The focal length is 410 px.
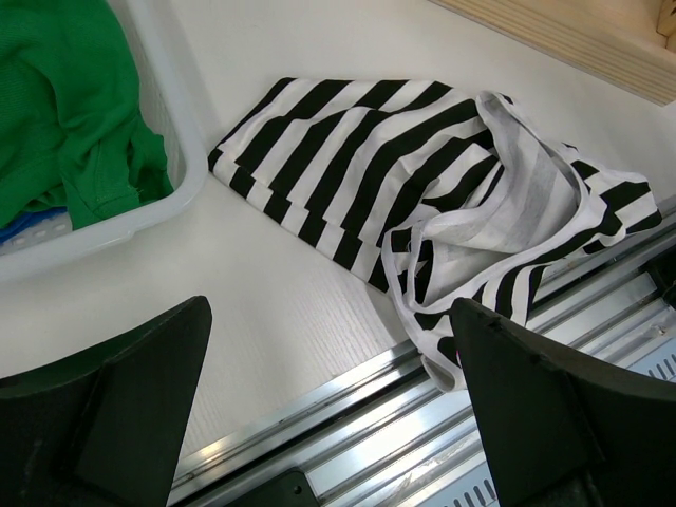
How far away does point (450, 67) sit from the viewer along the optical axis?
0.451 meters

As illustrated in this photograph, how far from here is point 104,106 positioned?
0.285 m

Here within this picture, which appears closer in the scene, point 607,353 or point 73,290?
point 73,290

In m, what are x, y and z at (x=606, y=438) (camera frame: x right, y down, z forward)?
(0.044, 0.030, 0.068)

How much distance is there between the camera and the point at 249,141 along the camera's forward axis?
0.384 meters

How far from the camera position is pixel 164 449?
0.365ft

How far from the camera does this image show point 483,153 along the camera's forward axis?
1.287 feet

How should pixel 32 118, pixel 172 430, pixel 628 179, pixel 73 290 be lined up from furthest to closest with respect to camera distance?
pixel 628 179 > pixel 73 290 > pixel 32 118 > pixel 172 430

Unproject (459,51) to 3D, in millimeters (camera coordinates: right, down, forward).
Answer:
(135, -231, 458)

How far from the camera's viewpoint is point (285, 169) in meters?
0.383

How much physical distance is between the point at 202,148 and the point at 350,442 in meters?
0.264

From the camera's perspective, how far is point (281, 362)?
0.355 meters

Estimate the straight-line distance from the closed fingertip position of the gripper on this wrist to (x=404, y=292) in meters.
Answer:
0.198

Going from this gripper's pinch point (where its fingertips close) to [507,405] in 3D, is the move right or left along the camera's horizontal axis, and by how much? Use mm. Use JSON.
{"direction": "right", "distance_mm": 45}

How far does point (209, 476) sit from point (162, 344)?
10.72 inches

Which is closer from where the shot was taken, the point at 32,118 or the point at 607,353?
the point at 32,118

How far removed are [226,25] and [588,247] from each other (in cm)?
41.3

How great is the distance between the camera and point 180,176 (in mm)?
298

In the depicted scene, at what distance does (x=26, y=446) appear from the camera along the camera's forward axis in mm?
62

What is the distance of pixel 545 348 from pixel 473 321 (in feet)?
0.114

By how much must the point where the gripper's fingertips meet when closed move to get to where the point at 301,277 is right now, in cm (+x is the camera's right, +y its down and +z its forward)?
(-3.2, -0.1, 22.4)

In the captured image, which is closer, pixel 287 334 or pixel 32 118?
pixel 32 118

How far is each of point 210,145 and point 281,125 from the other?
0.226 ft

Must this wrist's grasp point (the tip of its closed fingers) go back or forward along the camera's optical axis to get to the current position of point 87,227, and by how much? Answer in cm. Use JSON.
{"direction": "forward", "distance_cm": 10.5}

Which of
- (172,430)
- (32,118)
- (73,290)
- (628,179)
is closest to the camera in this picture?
(172,430)

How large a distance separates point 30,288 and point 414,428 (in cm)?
34.4

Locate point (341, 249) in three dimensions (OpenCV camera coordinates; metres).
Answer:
(0.002, -0.007, 0.383)
